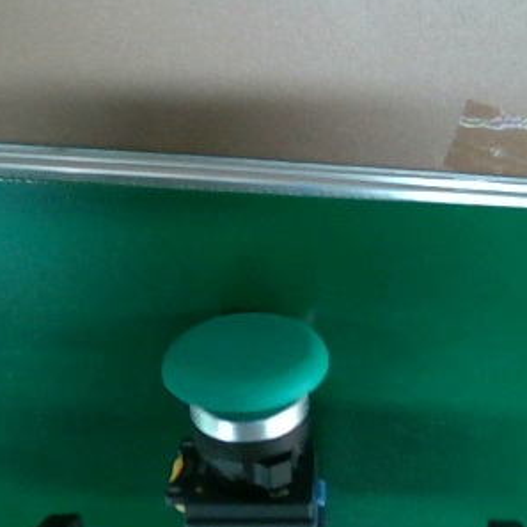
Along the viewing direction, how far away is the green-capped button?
approx. 16 centimetres
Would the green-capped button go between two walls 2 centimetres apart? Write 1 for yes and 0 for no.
0
